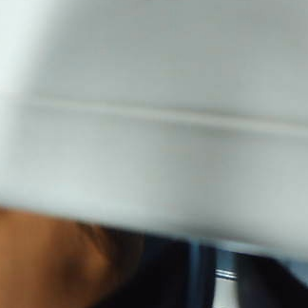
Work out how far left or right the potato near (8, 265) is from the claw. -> The left/right displacement of the potato near (8, 265) relative to the tool tip is 5.4cm left.
